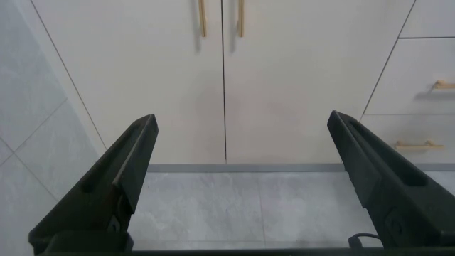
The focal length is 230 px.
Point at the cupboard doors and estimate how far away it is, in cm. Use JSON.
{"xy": [298, 78], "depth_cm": 60.8}
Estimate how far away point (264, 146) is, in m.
0.784
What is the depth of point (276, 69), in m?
0.591
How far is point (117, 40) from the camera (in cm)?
54.3
